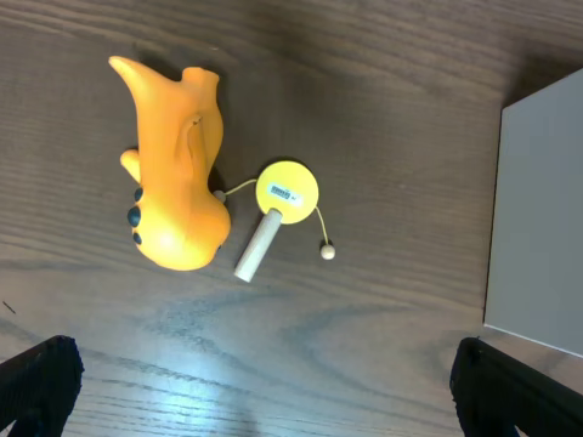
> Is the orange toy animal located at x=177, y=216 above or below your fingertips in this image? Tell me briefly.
The orange toy animal located at x=177, y=216 appears above the fingertips in the image.
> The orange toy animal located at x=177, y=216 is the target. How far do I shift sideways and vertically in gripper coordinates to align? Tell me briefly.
It's 52 mm to the left and 37 mm down.
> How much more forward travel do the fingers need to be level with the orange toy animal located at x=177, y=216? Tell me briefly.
Still 156 mm.
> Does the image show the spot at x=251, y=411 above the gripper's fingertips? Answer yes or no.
No.
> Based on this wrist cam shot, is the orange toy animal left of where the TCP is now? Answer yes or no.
Yes.
